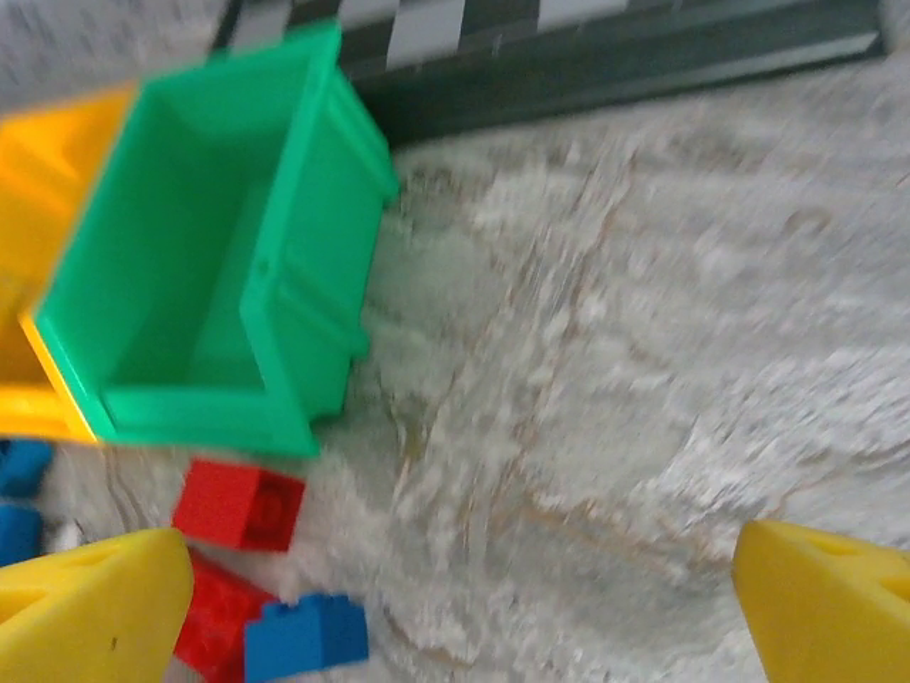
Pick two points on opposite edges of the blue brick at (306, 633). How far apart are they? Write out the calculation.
Physical span: about 4.3 cm
Edge pixels: (245, 646), (365, 622)
Span in pixels = sqrt((365 - 245)^2 + (646 - 622)^2) = 122 px
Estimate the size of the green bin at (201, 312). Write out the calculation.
Physical span: about 19.8 cm
Edge pixels: (151, 442), (339, 37)
Span in pixels = sqrt((339 - 151)^2 + (442 - 37)^2) = 447 px
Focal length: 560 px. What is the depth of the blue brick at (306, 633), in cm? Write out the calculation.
Distance = focal length * physical span / span in pixels = 560 * 4.3 / 122 = 19.7 cm
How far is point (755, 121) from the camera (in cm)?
23.8
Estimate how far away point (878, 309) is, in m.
0.19
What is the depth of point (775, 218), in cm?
21.8
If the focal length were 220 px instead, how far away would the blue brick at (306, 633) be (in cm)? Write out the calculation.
Distance = focal length * physical span / span in pixels = 220 * 4.3 / 122 = 7.8 cm
